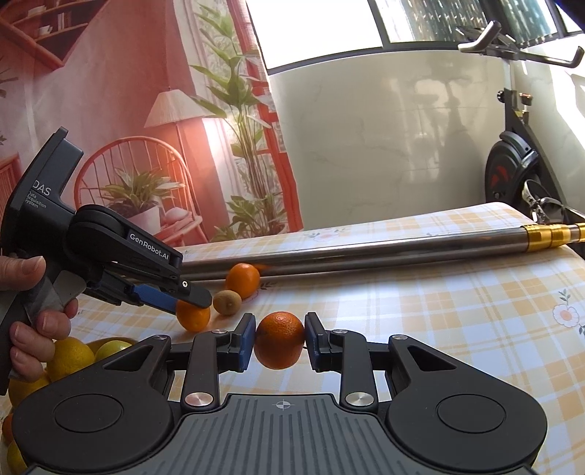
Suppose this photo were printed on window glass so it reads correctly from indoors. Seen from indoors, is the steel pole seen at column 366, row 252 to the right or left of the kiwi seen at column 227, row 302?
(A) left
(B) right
B
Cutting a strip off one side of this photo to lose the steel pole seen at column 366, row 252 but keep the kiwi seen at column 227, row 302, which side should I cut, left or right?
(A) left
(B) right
B
